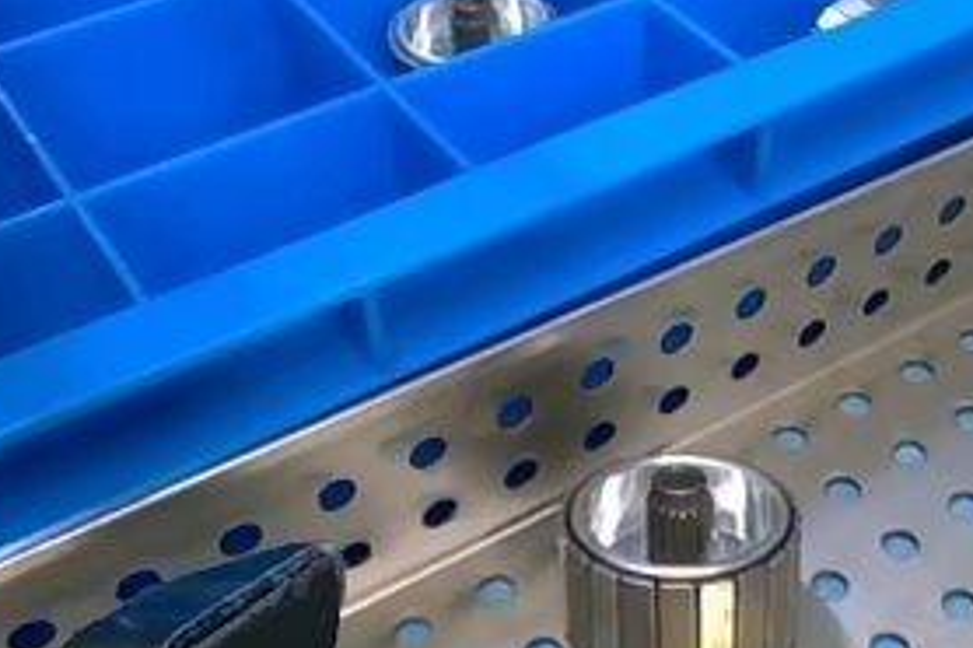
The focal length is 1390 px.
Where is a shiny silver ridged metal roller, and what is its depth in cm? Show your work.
Position in the image: (680, 544)
Edges: (568, 577), (799, 577)
Apparent span = 799 − 568 = 231 px
Physical span ≈ 3.4 cm
Distance = focal length × physical span / apparent span = 1390 × 3.4 / 231 = 20.5 cm
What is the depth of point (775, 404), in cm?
25.5
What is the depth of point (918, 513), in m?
0.24
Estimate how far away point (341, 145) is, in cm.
25.0
